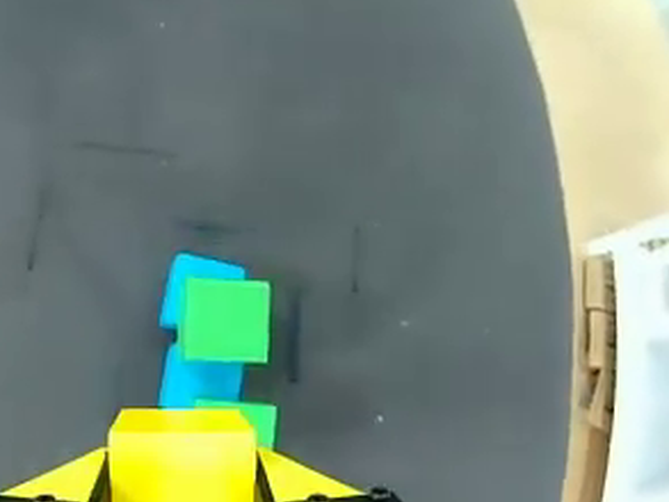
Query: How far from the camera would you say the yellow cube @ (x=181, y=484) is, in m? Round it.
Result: 0.09 metres
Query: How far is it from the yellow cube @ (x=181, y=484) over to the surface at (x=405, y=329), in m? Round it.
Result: 0.18 metres
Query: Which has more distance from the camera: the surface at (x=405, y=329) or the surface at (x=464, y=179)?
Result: the surface at (x=464, y=179)
